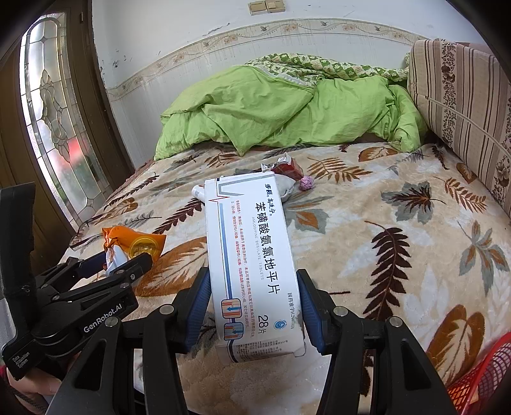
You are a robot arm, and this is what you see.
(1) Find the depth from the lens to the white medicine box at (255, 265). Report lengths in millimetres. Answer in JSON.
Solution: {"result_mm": 111}
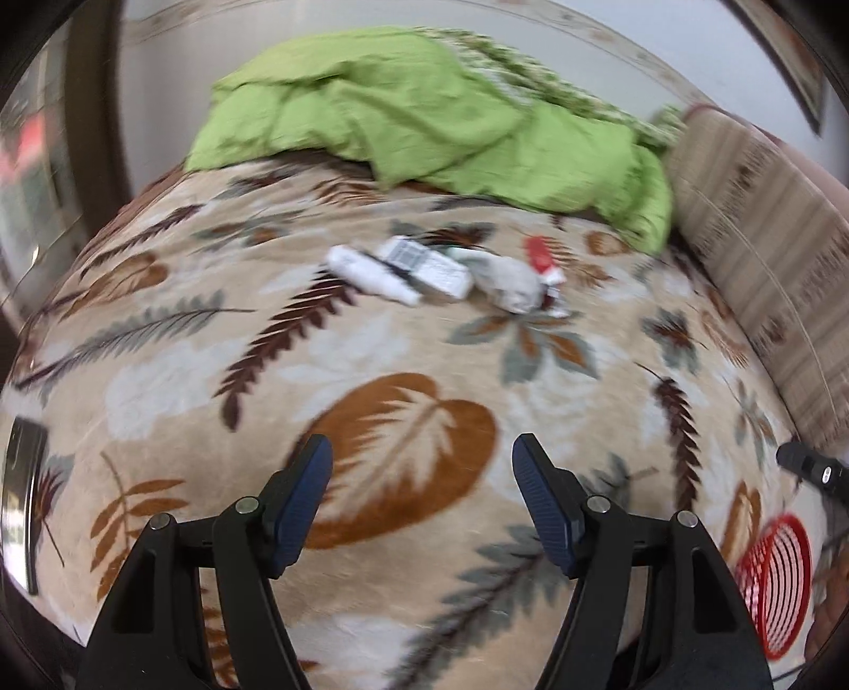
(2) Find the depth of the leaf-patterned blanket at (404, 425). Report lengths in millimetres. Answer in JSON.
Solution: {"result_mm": 220}
